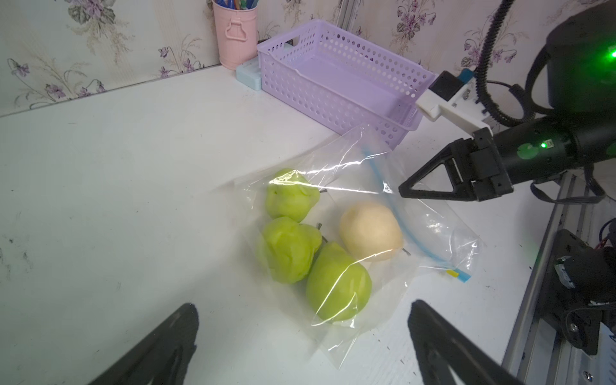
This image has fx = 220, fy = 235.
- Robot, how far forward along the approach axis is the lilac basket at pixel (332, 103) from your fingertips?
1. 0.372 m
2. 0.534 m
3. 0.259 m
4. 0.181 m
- 1.
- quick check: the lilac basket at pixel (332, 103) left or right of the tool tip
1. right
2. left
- 1.
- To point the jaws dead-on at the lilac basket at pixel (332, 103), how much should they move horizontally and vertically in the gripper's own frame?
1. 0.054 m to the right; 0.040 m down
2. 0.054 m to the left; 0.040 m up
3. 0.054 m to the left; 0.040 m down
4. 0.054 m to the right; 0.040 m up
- 4.
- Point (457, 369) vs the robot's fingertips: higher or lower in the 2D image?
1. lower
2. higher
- 1.
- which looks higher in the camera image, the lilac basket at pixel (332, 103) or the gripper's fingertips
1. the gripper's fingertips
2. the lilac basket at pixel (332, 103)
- 2.
